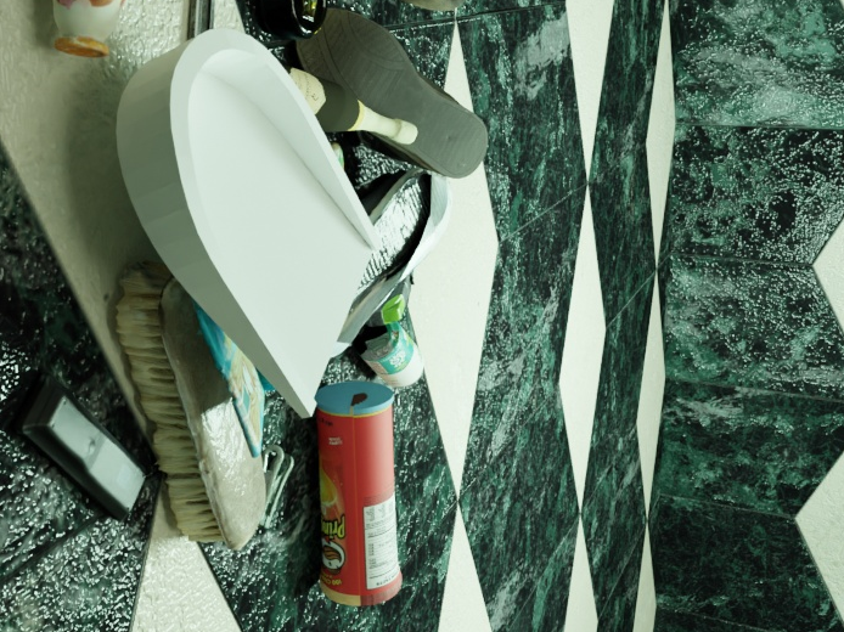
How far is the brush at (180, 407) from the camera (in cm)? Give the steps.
Edge pixels: (147, 263), (235, 548)
Actual size across the line of sight ≈ 24.0 cm
Apparent size = √((235 - 147)² + (548 - 263)²) = 298 px
Focal length ≈ 1120 px
Depth = focal length · actual size / apparent size = 1120 · 24.0 / 298 = 90.2 cm
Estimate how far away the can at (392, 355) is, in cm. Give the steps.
Edge pixels: (379, 334), (407, 387)
Actual size across the line of sight ≈ 6.6 cm
Apparent size = √((407 - 379)² + (387 - 334)²) = 60 px
Depth = focal length · actual size / apparent size = 1120 · 6.6 / 60 = 123.2 cm
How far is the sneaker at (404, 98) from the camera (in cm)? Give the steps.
Edge pixels: (314, 33), (465, 177)
Actual size across the line of sight ≈ 20.9 cm
Apparent size = √((465 - 314)² + (177 - 33)²) = 209 px
Depth = focal length · actual size / apparent size = 1120 · 20.9 / 209 = 112.0 cm
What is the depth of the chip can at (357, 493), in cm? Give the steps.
Edge pixels: (354, 381), (362, 606)
Actual size across the line of sight ≈ 23.3 cm
Apparent size = √((362 - 354)² + (606 - 381)²) = 225 px
Depth = focal length · actual size / apparent size = 1120 · 23.3 / 225 = 116.0 cm
